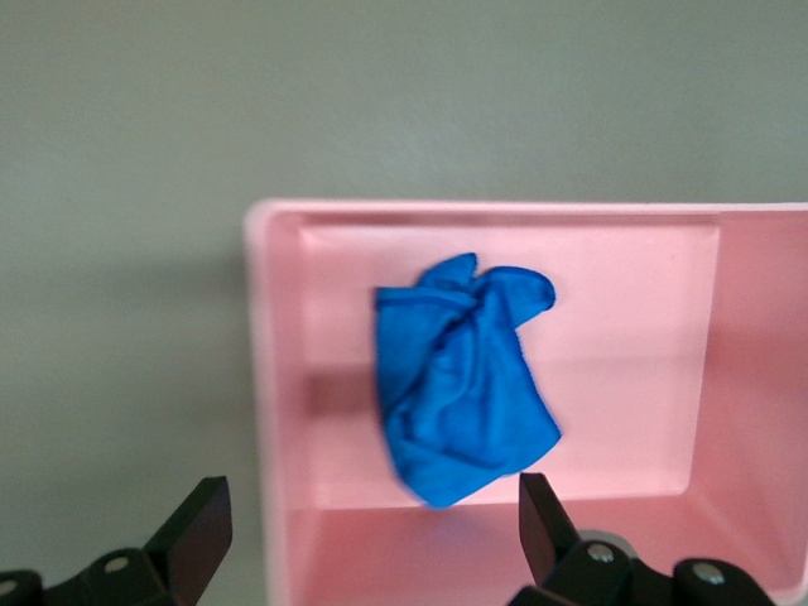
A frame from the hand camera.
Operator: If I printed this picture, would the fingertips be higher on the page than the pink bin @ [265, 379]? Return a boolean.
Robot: false
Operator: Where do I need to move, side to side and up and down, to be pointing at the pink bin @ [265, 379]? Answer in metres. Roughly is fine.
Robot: left 0.06 / up 0.01
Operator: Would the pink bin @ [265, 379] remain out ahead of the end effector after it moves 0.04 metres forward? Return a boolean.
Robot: true
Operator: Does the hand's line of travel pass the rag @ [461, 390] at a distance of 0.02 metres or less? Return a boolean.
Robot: false
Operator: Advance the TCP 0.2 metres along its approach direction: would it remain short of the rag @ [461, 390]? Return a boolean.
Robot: false
